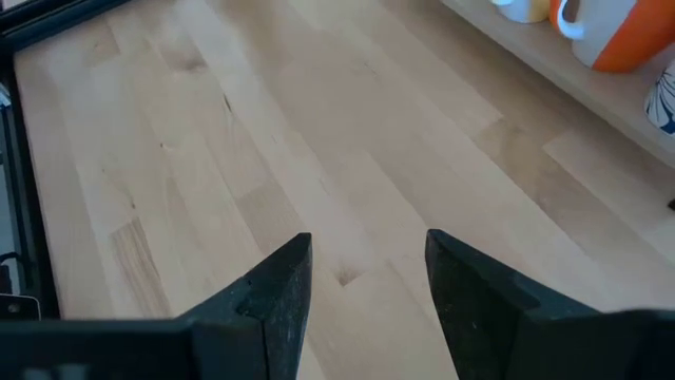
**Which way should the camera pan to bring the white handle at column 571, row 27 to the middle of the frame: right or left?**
right

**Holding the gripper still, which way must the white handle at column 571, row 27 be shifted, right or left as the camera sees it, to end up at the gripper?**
left

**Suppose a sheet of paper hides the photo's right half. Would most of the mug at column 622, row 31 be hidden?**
yes

